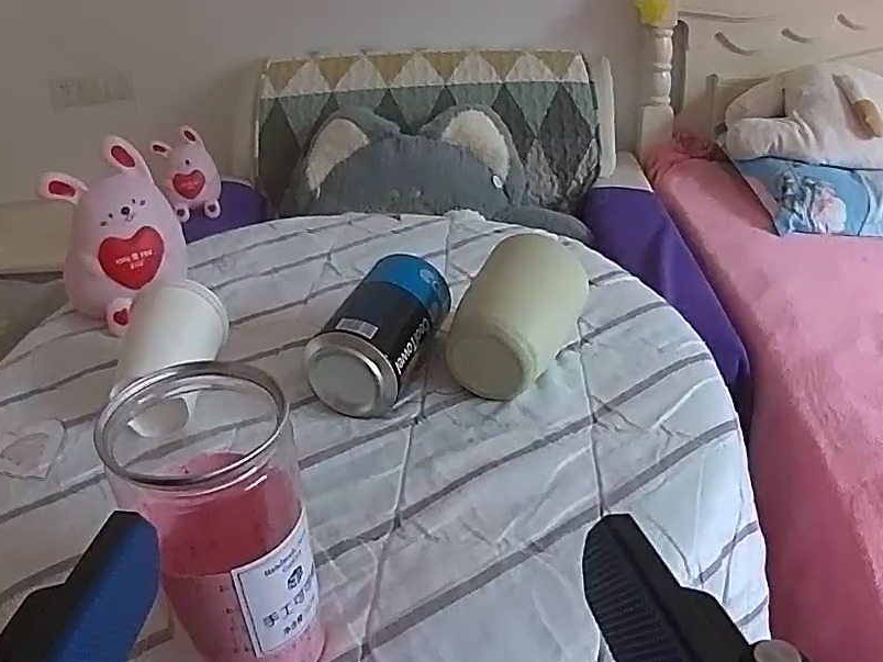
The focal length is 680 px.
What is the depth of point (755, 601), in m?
0.372
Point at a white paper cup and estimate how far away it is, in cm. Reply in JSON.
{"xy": [170, 327], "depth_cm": 43.5}
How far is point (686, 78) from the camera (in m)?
1.246
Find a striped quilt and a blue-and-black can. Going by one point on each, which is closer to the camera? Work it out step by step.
Striped quilt: at (492, 475), depth ≈ 37.0 cm
Blue-and-black can: at (379, 338), depth ≈ 41.0 cm
Comparison: 37.0 < 41.0
Answer: striped quilt
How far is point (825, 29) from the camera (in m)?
1.096
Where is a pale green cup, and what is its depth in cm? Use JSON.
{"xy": [520, 316], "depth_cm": 41.2}
